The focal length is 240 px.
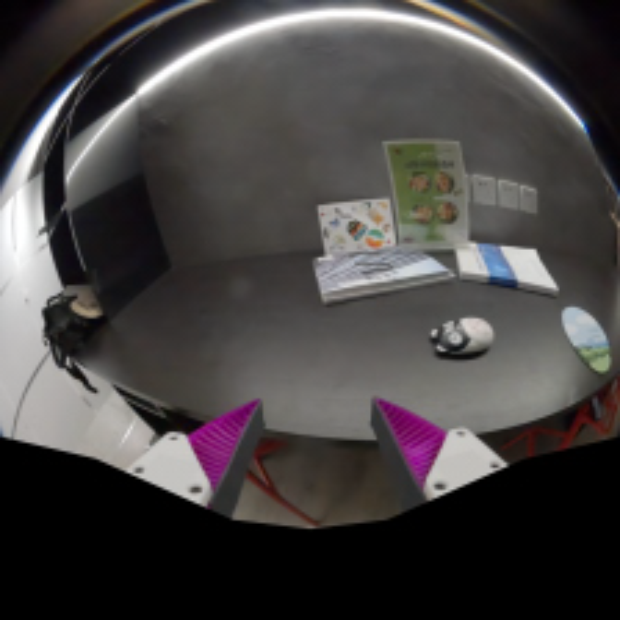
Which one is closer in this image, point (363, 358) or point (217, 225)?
point (363, 358)

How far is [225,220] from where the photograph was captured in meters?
0.772

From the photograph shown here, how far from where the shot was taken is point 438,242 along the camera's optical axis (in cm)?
59.2

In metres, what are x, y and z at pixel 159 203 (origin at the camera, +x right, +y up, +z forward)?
(-0.620, 0.434, 0.777)

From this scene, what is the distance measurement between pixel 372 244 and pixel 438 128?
43.4 centimetres

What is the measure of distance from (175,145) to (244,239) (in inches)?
19.13

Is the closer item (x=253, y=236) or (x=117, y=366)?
(x=117, y=366)

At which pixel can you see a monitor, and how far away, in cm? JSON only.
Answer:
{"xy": [114, 231], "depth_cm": 63.0}

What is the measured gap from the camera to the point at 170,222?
82.0 cm

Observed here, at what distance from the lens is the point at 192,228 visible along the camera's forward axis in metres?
0.815

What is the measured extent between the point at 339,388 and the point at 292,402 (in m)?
0.064

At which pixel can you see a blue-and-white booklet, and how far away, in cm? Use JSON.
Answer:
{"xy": [510, 267], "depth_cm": 44.3}

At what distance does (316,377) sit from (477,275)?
1.394 feet

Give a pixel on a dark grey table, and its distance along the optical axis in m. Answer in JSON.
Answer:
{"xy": [264, 319], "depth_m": 0.474}

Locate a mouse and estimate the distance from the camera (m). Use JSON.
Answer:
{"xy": [460, 336], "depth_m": 0.299}

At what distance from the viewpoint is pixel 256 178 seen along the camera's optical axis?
67.3cm

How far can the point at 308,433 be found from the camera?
0.828ft

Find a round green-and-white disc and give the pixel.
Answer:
(588, 339)

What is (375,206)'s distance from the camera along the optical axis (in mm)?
635

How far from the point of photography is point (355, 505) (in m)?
0.847

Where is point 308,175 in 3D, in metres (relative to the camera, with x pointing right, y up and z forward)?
(-0.005, 0.396, 0.643)

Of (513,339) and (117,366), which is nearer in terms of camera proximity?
(513,339)
